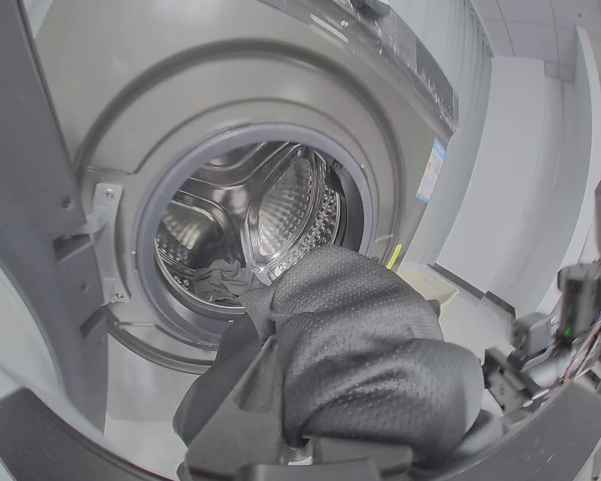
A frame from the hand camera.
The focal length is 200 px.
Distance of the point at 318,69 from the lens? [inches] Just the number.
6.3
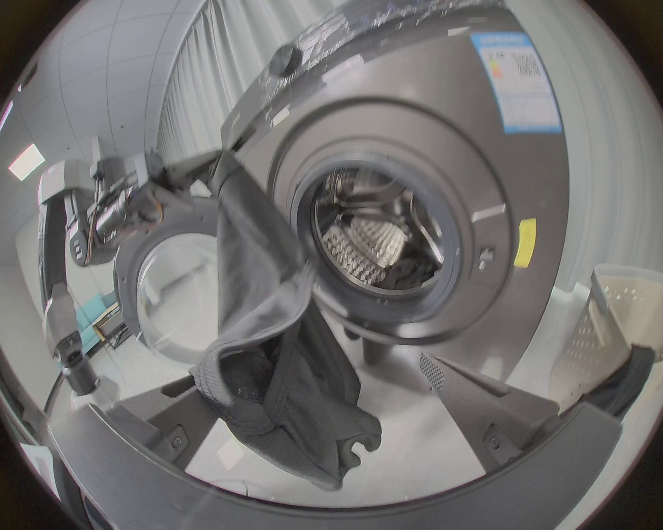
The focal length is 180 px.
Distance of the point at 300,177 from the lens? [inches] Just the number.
11.7
